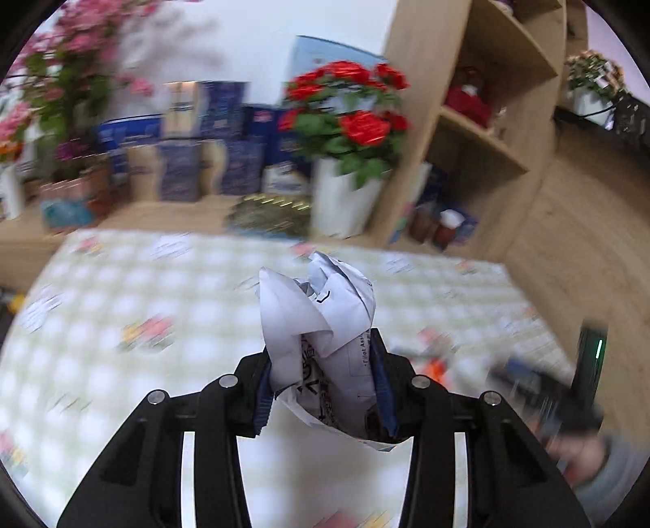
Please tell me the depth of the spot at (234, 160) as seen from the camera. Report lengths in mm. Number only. 594
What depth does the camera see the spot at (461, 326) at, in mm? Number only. 419
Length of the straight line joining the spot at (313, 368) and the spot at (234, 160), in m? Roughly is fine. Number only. 0.64
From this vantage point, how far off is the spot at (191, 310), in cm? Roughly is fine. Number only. 31
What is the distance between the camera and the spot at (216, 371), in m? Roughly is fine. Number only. 0.25
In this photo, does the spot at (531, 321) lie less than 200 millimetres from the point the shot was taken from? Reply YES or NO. NO
